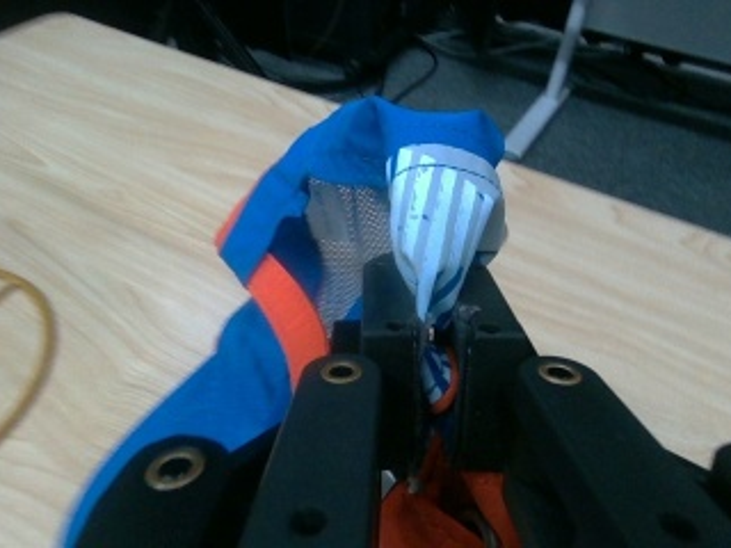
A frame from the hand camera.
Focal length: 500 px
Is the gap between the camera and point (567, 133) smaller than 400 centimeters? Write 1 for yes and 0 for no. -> 1
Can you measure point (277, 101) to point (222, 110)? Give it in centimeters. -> The Euclidean distance from point (277, 101) to point (222, 110) measures 5.0 centimeters.
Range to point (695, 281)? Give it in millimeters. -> The camera is separated from point (695, 281) by 321 millimeters.
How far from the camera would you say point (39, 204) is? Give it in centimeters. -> Point (39, 204) is at a depth of 36.2 centimeters.
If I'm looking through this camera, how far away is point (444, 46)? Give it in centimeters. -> The camera sees point (444, 46) at a depth of 185.7 centimeters.
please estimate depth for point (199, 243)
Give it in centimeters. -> The estimated depth of point (199, 243) from the camera is 33.8 centimeters.
